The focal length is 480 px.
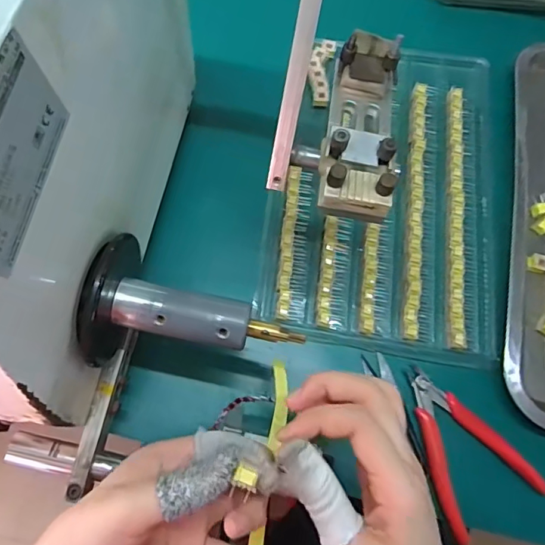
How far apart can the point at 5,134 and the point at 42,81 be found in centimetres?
3.0

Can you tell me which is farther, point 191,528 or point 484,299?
point 484,299

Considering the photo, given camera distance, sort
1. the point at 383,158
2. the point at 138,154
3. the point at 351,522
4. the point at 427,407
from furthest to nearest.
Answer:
the point at 427,407, the point at 138,154, the point at 383,158, the point at 351,522

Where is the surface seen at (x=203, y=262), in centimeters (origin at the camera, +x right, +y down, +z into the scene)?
(-6.4, -1.1, 42.6)

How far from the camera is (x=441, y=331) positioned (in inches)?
16.73

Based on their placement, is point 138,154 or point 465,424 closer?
point 138,154

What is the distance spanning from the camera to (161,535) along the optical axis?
27.9 cm

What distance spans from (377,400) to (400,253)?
200 millimetres

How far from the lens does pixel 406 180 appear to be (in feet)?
1.496

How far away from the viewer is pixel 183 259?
1.379 ft

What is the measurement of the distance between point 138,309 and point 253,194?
19.8 centimetres

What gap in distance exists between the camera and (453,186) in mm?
453

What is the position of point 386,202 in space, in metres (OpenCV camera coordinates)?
(0.063, -0.040, 0.267)

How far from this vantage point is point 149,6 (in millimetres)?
284

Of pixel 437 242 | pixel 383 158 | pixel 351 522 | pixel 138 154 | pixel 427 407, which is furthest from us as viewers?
pixel 437 242

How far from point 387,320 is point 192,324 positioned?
0.653 feet

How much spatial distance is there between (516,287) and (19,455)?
0.414m

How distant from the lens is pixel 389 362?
1.381 feet

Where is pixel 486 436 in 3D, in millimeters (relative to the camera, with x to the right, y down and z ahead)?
(165, 125, 401)

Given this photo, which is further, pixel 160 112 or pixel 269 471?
pixel 160 112

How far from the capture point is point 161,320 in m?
0.300

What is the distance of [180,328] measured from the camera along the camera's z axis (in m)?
0.300
